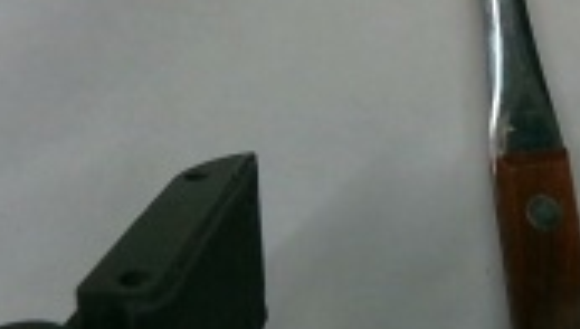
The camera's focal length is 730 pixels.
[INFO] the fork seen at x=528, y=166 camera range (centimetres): 12
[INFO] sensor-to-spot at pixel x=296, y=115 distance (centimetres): 13
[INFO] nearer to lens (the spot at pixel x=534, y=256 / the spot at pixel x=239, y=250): spot at pixel x=239, y=250
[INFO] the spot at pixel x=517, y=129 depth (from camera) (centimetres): 13
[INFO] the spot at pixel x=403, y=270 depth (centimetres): 13
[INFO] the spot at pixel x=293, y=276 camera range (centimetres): 13
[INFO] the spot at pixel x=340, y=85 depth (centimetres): 13
